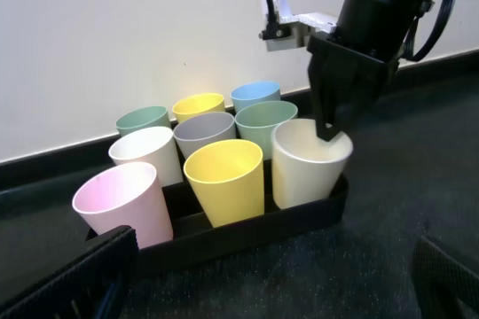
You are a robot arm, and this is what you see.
**For my lab report, what is the width of the white cup at [305, 173]?**
6.9 centimeters

**Do you know how wide the yellow cup at [225, 181] is?**
6.6 centimeters

**Give me the depth of the black tray.**
28.0 centimeters

